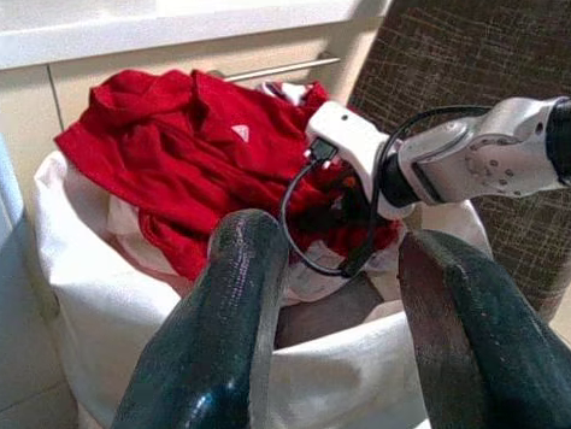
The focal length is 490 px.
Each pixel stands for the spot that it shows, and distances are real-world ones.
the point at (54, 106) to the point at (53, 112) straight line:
0.7 cm
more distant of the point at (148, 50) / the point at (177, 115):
the point at (148, 50)
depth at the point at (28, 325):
38.8 cm
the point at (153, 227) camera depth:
37.4 cm
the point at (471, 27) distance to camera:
55.7 cm
